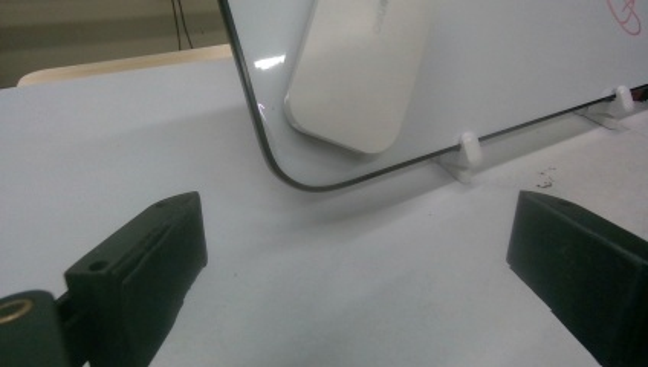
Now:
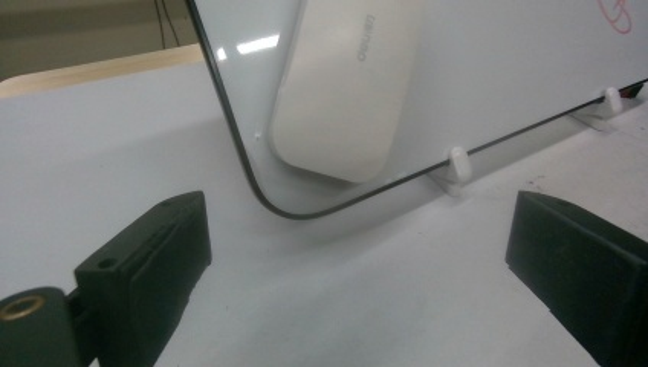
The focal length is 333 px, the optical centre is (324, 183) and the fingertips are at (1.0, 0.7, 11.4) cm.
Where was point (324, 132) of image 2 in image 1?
[340, 101]
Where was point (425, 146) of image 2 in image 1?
[436, 129]
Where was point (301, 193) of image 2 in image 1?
[315, 165]
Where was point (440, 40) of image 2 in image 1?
[453, 29]
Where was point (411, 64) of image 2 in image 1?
[425, 42]
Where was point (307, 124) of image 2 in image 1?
[324, 93]
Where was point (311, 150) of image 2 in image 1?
[326, 118]
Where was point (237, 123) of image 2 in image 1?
[255, 94]
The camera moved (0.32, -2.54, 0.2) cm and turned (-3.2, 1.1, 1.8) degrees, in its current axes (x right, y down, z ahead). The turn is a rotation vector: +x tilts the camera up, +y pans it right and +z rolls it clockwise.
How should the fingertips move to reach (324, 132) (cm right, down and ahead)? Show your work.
Same point in image 1: (340, 101)
Lens distortion: small
Without the rotation = (340, 101) rotated by (3.2, -1.1, -1.8) degrees = (331, 81)
Shift in y = 81 - 132 = -51 px
Pixels from centre = 81 - 183 = -102 px
Depth = (focal length · move down - pixels from centre · move ahead) / shift = (333 · (-2.54) - (-102) · 0.2) / (-51) = (-845.82 - (-20.4)) / (-51) = -825.42 / (-51) = 16.2 cm
Right of the camera = (x - centre x) · depth / focal length = (324 - 324) · 16.2 / 333 = 0.0 cm
Down from the camera = (y - centre y) · depth / focal length = (132 - 183) · 16.2 / 333 = -2.5 cm
From the fingertips = (right, down, depth) - fingertips = (0.0, -2.5, 16.2) - (1.0, 0.7, 11.4) = (-1.0, -3.2, 4.8) cm
If I closed now, would that point be between the fingertips? no
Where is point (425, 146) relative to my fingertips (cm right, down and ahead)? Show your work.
Same point in image 1: (436, 129)
Lens distortion: small
Without the rotation = (436, 129) rotated by (3.2, -1.1, -1.8) degrees = (428, 107)
Shift in y = 107 - 146 = -39 px
Pixels from centre = 107 - 183 = -76 px
Depth = (focal length · move down - pixels from centre · move ahead) / shift = (333 · (-2.54) - (-76) · 0.2) / (-39) = (-845.82 - (-15.2)) / (-39) = -830.62 / (-39) = 21.3 cm
Right of the camera = (x - centre x) · depth / focal length = (425 - 324) · 21.3 / 333 = 6.5 cm
Down from the camera = (y - centre y) · depth / focal length = (146 - 183) · 21.3 / 333 = -2.4 cm
From the fingertips = (right, down, depth) - fingertips = (6.5, -2.4, 21.3) - (1.0, 0.7, 11.4) = (5.5, -3.1, 9.9) cm
If I closed now, would that point be between the fingertips? no
